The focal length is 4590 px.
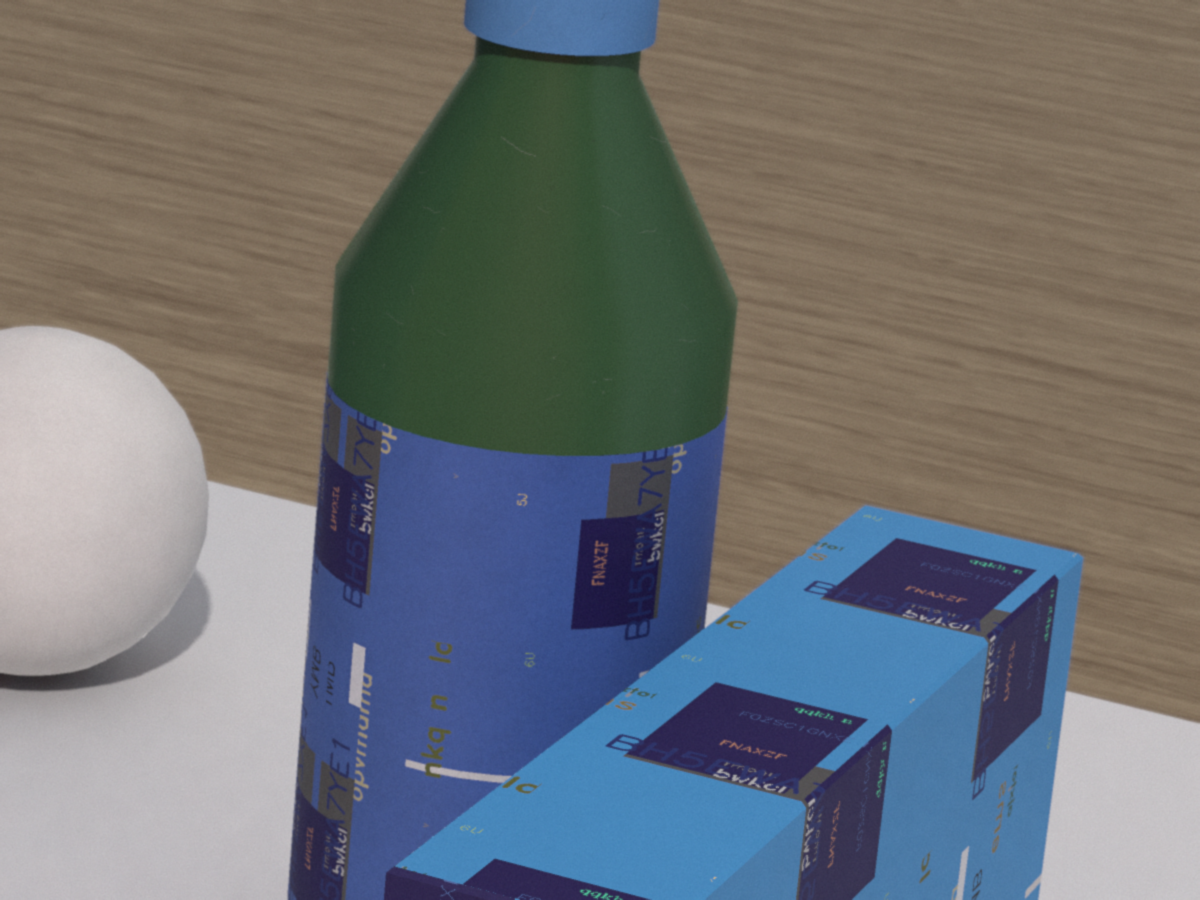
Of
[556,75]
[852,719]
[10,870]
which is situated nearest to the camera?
[852,719]

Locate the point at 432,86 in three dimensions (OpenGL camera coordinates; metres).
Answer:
(-0.167, 0.362, -4.574)

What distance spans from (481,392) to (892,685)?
82 mm

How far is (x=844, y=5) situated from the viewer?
508.4 centimetres

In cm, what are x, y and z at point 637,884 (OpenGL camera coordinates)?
(0.5, -5.6, -59.2)

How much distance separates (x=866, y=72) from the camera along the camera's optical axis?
479.5 cm

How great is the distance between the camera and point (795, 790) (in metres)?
0.626

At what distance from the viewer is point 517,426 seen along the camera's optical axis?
2.303 ft

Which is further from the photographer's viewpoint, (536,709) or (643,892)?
(536,709)

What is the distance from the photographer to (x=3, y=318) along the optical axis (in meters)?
3.725

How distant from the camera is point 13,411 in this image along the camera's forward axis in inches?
33.43

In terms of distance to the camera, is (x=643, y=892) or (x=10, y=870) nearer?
(x=643, y=892)

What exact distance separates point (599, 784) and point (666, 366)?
10.3 centimetres

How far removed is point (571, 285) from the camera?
700 millimetres

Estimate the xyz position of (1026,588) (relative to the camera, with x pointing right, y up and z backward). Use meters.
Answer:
(0.066, -0.021, -0.712)

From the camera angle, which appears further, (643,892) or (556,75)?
(556,75)

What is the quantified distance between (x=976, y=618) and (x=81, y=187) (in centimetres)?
346.5

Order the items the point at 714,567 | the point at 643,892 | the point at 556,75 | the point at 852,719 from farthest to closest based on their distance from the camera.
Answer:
the point at 714,567 → the point at 556,75 → the point at 852,719 → the point at 643,892

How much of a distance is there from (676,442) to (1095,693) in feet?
8.073

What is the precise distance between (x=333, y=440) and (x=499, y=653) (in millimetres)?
44

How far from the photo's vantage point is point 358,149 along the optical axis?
432.1cm

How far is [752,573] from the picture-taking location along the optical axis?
10.867ft

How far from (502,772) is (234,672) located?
18.3 centimetres
